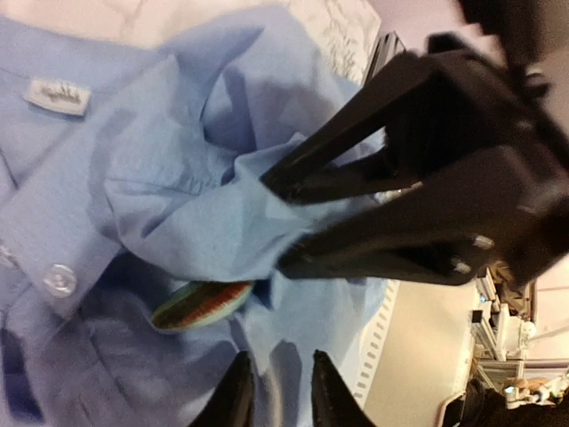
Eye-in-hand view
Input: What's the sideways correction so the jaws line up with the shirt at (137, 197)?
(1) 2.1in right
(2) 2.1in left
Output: (2) 2.1in left
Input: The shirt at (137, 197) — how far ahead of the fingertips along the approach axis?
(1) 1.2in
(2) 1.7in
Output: (1) 1.2in
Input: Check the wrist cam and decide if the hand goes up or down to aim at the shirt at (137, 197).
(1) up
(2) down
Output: (1) up
